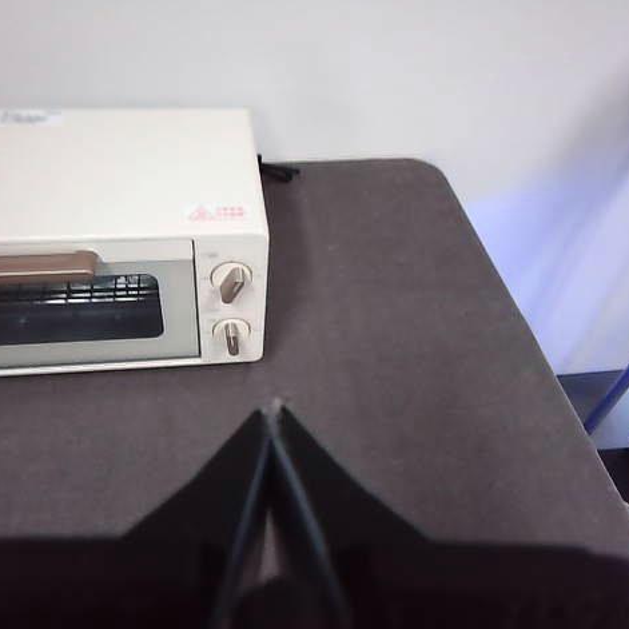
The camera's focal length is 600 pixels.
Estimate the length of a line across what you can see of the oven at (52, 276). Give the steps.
Physical size ≈ 26.0 cm
Opposite edges: (49, 110), (55, 372)
Size in the image = sqrt((55 - 49)^2 + (372 - 110)^2) = 262 px
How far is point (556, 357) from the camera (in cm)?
152.8
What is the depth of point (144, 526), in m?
0.082
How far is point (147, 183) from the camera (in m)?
0.534
